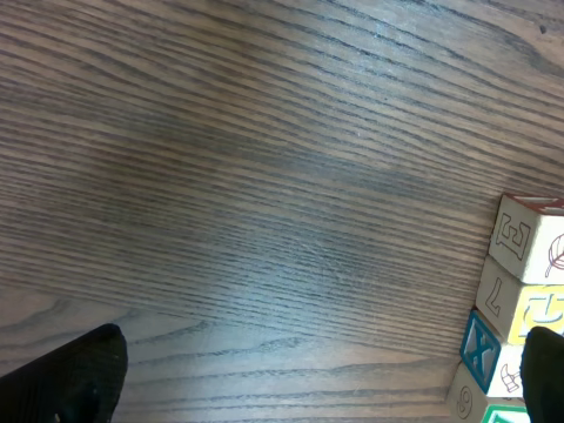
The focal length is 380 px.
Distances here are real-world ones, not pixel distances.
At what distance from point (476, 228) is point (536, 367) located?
101mm

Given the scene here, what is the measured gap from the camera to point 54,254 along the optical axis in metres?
0.176

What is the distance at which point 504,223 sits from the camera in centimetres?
16.3

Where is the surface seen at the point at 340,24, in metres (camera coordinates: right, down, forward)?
(0.023, -0.072, 0.145)

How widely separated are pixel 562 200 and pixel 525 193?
0.016 meters

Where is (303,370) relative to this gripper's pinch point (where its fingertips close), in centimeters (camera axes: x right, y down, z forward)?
(0.3, 4.9, 10.4)

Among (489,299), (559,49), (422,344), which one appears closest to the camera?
(559,49)

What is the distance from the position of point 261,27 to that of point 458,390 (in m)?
0.201

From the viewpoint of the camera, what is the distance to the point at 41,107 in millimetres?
156

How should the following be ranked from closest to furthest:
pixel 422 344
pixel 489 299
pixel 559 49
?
pixel 559 49, pixel 489 299, pixel 422 344

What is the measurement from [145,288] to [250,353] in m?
0.061

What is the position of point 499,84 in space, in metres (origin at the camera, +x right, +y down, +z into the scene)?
(0.092, -0.054, 0.152)

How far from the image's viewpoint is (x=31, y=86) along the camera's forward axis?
0.153m

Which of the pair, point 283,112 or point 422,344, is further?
point 422,344

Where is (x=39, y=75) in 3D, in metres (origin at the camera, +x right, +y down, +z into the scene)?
(-0.091, -0.051, 0.152)

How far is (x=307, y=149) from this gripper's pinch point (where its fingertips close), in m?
0.089

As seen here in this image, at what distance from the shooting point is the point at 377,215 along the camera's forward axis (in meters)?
0.171

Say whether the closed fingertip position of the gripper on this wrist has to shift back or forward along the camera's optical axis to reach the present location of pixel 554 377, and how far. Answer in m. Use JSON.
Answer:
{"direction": "back", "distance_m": 0.019}

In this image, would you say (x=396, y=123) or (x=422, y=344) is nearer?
(x=396, y=123)

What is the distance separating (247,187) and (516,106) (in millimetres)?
121

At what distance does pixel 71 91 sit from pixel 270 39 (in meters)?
0.079

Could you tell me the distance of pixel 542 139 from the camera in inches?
6.26

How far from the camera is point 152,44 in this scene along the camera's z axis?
148 mm

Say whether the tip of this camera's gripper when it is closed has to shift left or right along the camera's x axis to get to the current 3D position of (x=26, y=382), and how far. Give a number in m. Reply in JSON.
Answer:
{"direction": "left", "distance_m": 0.052}

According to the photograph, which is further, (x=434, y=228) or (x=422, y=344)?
(x=422, y=344)

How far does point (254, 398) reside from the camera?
0.204 metres

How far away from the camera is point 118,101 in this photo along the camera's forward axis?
155mm
